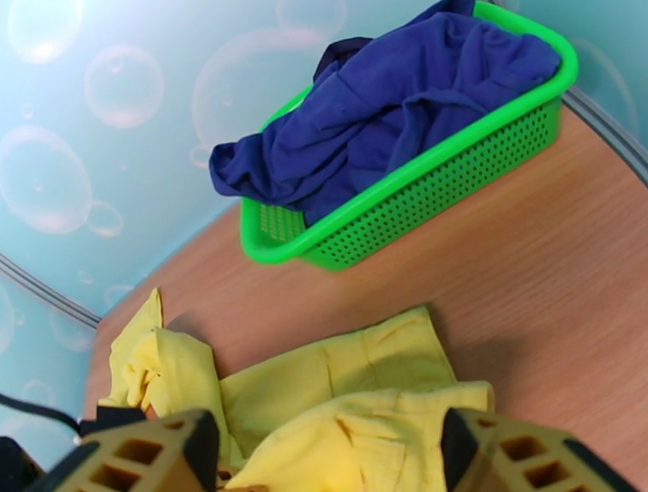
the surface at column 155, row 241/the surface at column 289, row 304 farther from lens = the surface at column 155, row 241
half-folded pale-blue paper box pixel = no half-folded pale-blue paper box in view
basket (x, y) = column 424, row 194
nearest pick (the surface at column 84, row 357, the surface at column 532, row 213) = the surface at column 532, row 213
